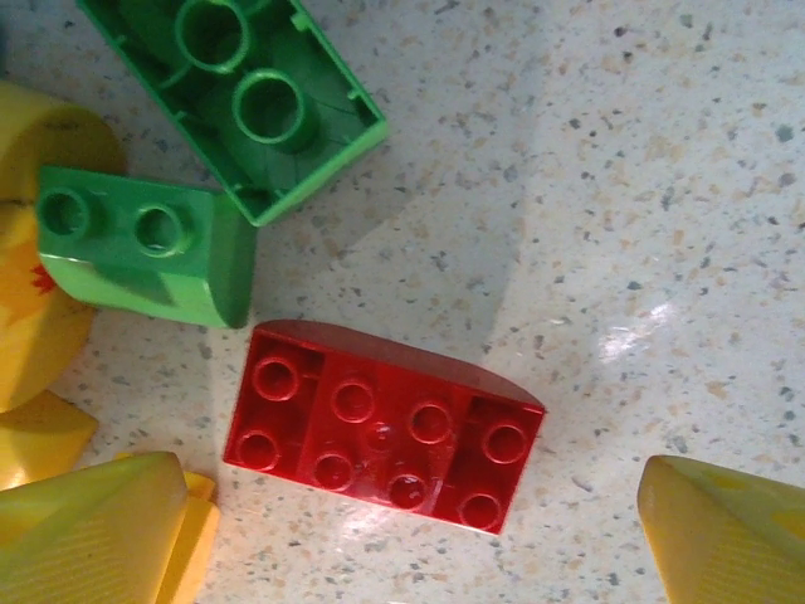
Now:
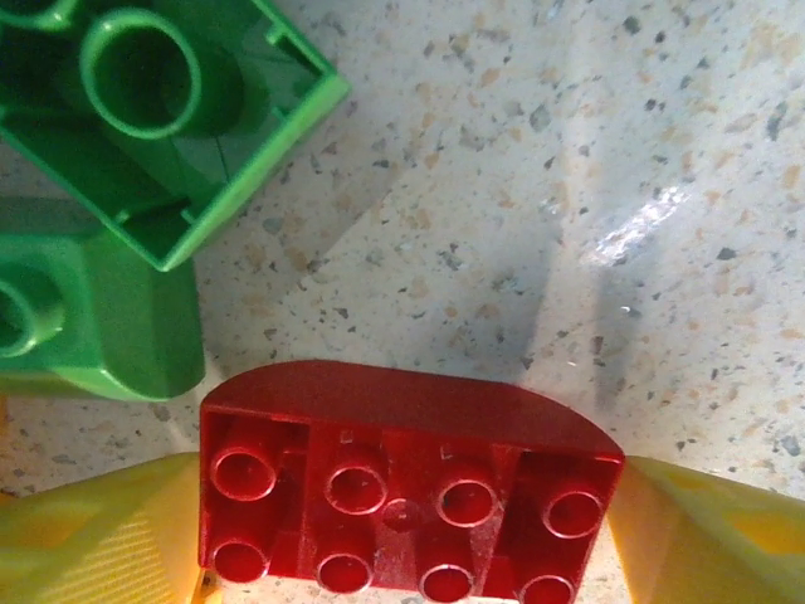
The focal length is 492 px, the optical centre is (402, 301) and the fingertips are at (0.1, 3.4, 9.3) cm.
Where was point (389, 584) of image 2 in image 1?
[364, 494]
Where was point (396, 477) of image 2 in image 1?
[381, 403]
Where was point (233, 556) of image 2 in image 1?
[254, 449]
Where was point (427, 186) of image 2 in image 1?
[429, 209]
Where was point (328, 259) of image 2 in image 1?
[353, 251]
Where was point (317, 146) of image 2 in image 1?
[358, 171]
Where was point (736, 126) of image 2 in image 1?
[641, 197]
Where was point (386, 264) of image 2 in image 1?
[393, 260]
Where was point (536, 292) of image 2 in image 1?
[497, 295]
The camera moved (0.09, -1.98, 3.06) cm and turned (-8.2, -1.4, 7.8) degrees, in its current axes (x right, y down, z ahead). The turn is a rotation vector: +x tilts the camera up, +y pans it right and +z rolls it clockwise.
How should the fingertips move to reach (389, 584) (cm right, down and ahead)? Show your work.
In image 1: (364, 494)
Lens distortion: small
Corrected for the turn = (364, 494) rotated by (8.2, 1.4, -7.8) degrees = (398, 419)
Shift in y = 419 - 584 = -165 px
Pixels from centre = 419 - 301 = 118 px
Depth = (focal length × move down - pixels from centre × move ahead) / shift = (492 × (-1.98) - 118 × 3.06) / (-165) = (-974.16 - 361.08) / (-165) = -1335.24 / (-165) = 8.1 cm
Right of the camera = (x - centre x) × depth / focal length = (389 - 402) × 8.1 / 492 = -0.2 cm
Down from the camera = (y - centre y) × depth / focal length = (584 - 301) × 8.1 / 492 = 4.7 cm
From the fingertips = (right, down, depth) - fingertips = (-0.2, 4.7, 8.1) - (0.1, 3.4, 9.3) = (-0.3, 1.3, -1.2) cm
Is that point where the fingertips would close? yes
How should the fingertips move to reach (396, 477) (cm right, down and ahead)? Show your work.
In image 1: (381, 403)
Lens distortion: small
Corrected for the turn = (381, 403) rotated by (8.2, 1.4, -7.8) degrees = (402, 332)
Shift in y = 332 - 477 = -145 px
Pixels from centre = 332 - 301 = 31 px
Depth = (focal length × move down - pixels from centre × move ahead) / shift = (492 × (-1.98) - 31 × 3.06) / (-145) = (-974.16 - 94.86) / (-145) = -1069.02 / (-145) = 7.4 cm
Right of the camera = (x - centre x) × depth / focal length = (396 - 402) × 7.4 / 492 = -0.1 cm
Down from the camera = (y - centre y) × depth / focal length = (477 - 301) × 7.4 / 492 = 2.6 cm
From the fingertips = (right, down, depth) - fingertips = (-0.1, 2.6, 7.4) - (0.1, 3.4, 9.3) = (-0.2, -0.8, -1.9) cm
Is that point where the fingertips would close? maybe
